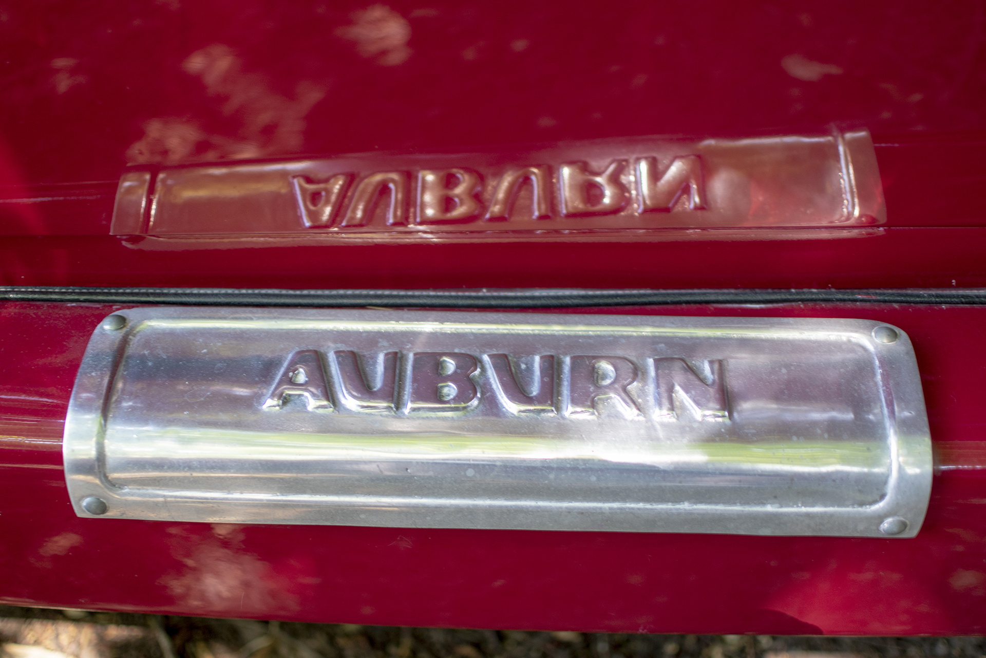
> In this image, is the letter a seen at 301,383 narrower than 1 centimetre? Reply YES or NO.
NO
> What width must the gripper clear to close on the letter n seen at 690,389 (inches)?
approximately 1 inch
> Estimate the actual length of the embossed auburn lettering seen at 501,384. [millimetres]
approximately 155 millimetres
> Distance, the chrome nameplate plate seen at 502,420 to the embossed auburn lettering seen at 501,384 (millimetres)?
approximately 14 millimetres
